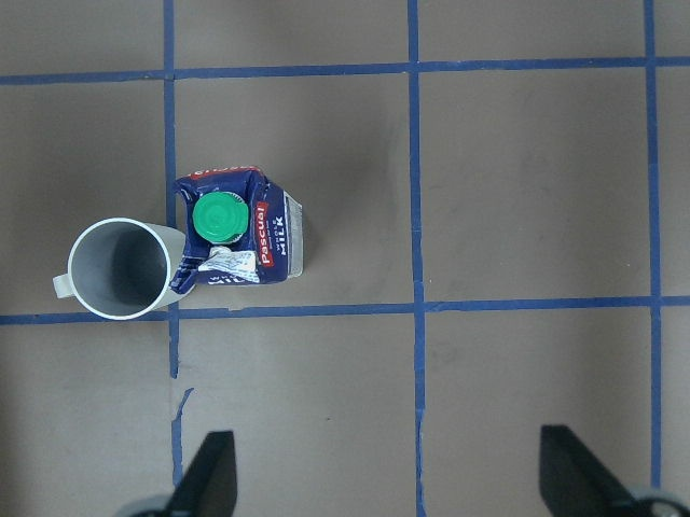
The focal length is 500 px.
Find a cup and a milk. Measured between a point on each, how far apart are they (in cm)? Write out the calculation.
Cup: pixel (119, 270), depth ≈ 48.3 cm
Milk: pixel (240, 237), depth ≈ 31.3 cm
Gap across the image ≈ 15.6 cm
Depth gap = 48.3 − 31.3 = 17.0 cm
Total distance = √(gap across the image² + depth gap²) = √(15.6² + 17.0²) = 23.1 cm
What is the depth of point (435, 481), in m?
0.505
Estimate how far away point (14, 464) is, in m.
0.505
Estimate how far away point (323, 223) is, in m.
0.499
